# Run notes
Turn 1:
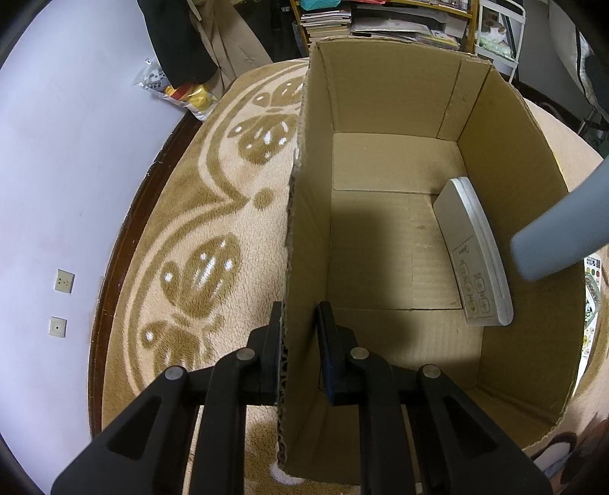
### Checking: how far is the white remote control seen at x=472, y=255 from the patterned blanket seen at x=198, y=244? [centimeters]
26 cm.

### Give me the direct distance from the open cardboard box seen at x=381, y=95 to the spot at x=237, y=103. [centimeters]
26 cm.

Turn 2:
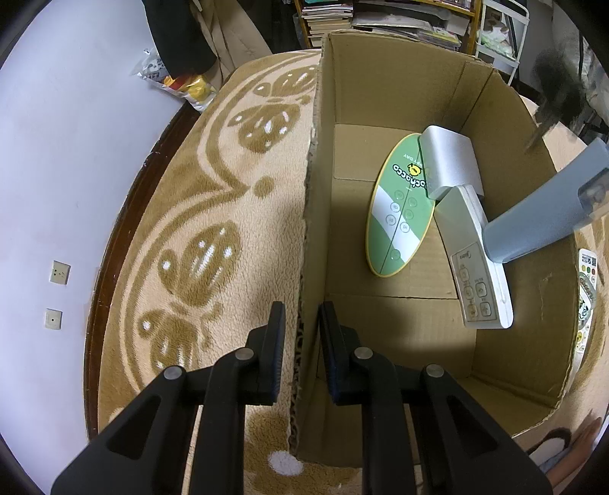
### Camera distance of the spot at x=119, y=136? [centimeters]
67 cm.

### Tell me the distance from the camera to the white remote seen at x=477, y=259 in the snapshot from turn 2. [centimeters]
13 cm.

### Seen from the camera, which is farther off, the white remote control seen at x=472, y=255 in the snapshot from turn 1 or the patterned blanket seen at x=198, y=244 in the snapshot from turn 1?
The patterned blanket.

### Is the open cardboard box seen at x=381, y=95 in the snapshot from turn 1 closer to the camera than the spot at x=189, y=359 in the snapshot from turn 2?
Yes.

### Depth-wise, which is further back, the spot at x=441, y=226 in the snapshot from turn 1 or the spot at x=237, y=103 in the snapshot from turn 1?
The spot at x=237, y=103 in the snapshot from turn 1.

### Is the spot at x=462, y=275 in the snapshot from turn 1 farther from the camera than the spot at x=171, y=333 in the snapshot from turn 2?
No.

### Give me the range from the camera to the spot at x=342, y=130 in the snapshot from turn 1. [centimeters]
21 cm.

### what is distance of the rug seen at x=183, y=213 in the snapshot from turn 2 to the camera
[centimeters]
26 cm.

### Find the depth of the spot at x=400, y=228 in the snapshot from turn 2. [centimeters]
17 cm.

